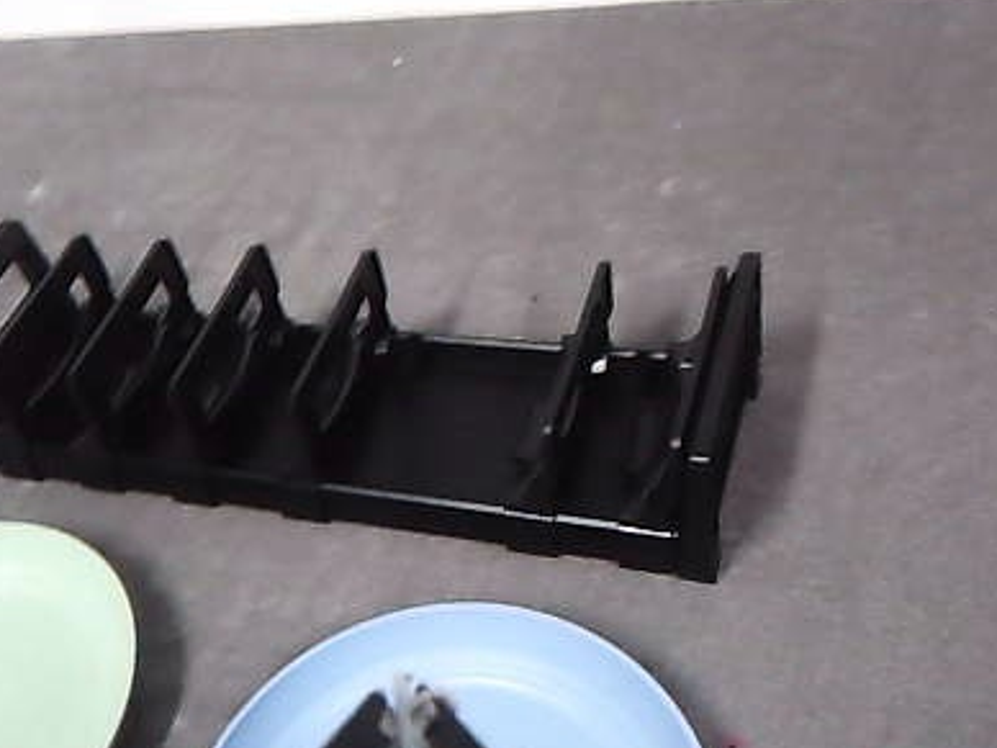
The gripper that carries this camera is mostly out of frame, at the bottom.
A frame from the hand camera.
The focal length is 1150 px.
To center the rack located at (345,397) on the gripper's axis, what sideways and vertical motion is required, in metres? 0.032 to the left and 0.087 down
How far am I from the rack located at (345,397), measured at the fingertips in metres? 0.437
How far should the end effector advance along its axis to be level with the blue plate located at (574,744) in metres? 0.269
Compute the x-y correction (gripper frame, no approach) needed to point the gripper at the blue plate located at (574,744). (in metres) 0.063 to the right and 0.181 down
